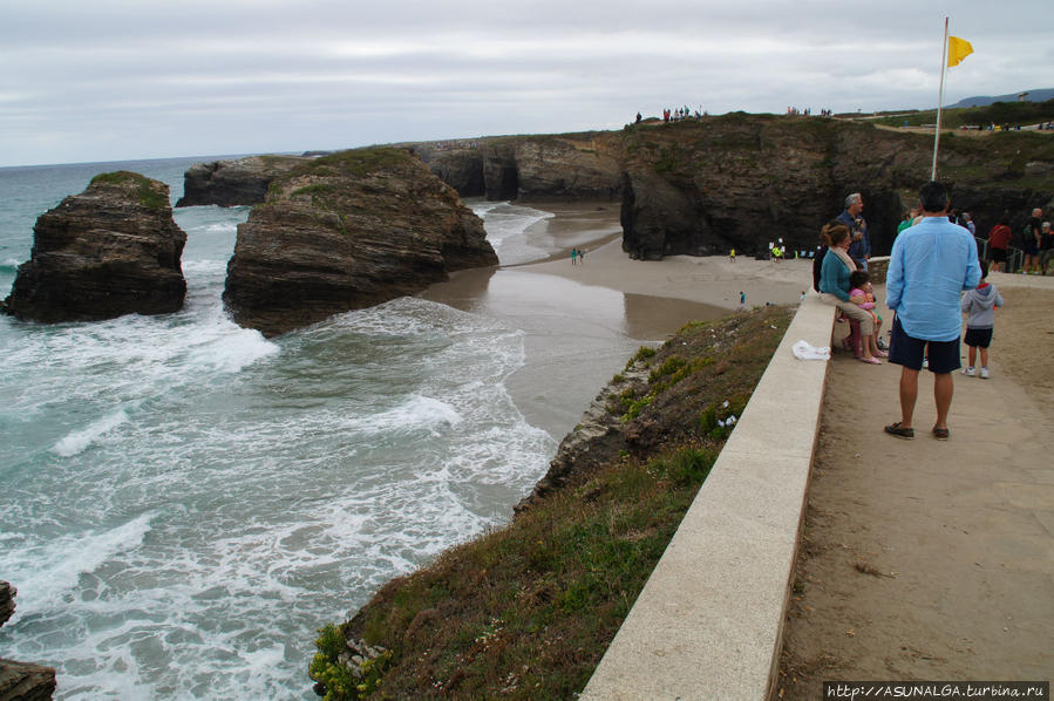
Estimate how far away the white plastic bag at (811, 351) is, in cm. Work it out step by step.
Opposite edges: (791, 349), (830, 350)
Actual span ≈ 38.6 cm
Span in the image = sqrt((830 - 791)^2 + (350 - 349)^2) = 39 px
Focal length ≈ 660 px
Depth = focal length * actual span / span in the image = 660 * 38.6 / 39 = 653.2 cm
